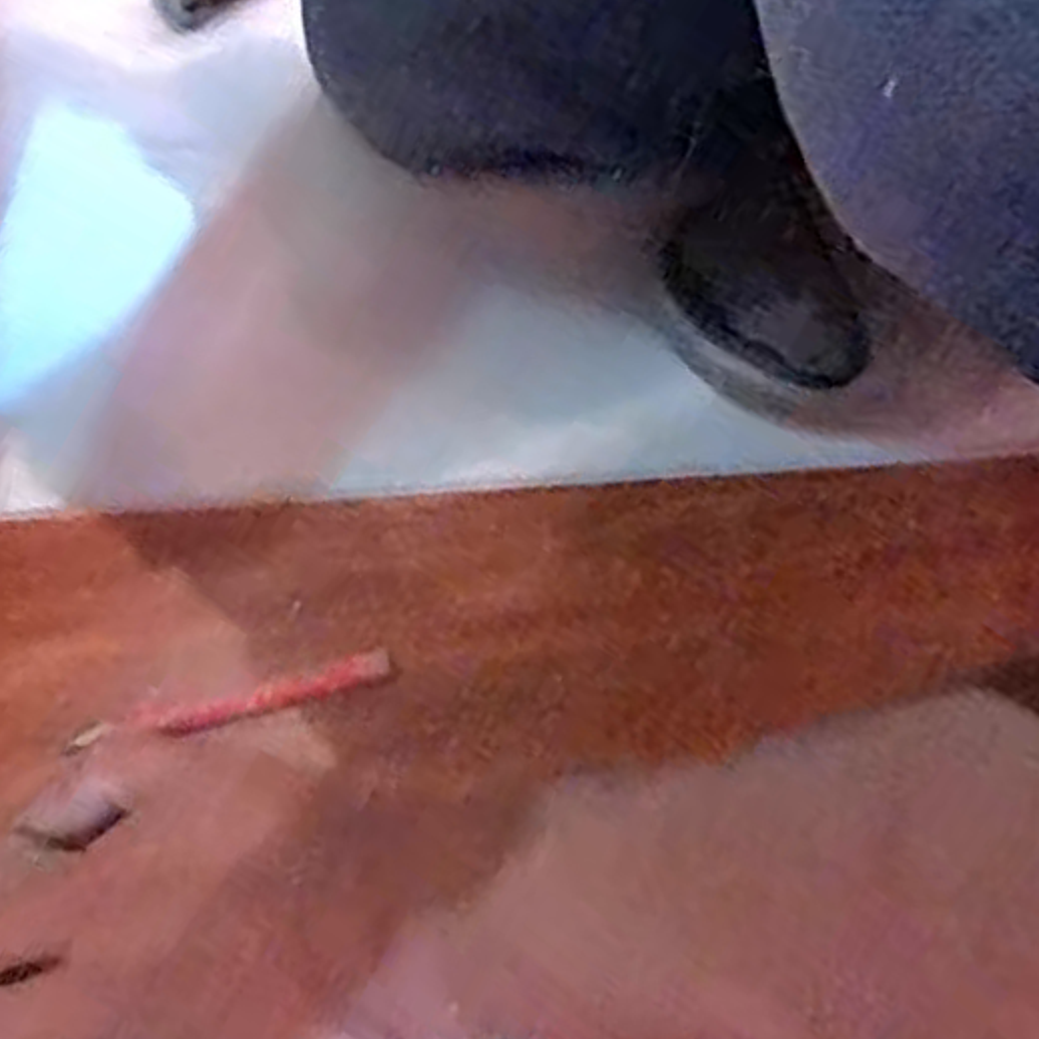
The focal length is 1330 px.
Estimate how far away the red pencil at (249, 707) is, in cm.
42.9
